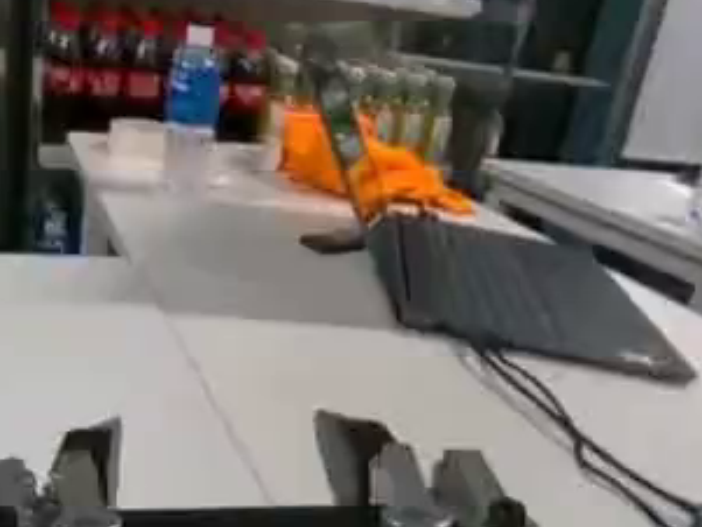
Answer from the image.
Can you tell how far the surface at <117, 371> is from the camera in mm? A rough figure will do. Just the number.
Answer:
504
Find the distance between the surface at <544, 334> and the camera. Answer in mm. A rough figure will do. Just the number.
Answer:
706
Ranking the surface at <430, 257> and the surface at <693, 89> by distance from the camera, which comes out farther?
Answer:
surface at <693, 89>
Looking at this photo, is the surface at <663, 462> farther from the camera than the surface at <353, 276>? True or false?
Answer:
false
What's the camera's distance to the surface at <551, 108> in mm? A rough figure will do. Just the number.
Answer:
2886
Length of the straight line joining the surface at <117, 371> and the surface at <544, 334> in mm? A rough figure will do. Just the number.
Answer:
379
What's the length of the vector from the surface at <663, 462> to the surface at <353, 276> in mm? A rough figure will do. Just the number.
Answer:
338
